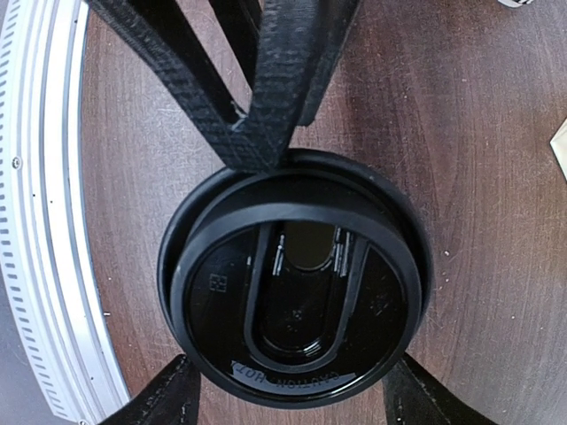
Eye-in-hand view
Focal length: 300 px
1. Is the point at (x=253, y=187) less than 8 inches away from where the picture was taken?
Yes.
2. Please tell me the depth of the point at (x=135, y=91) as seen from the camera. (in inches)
7
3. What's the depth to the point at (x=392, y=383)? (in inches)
3
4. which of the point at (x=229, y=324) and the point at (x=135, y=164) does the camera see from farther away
point at (x=135, y=164)
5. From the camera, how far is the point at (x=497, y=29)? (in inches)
7
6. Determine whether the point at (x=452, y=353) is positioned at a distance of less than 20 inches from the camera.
Yes.
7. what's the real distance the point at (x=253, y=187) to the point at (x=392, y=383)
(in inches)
3
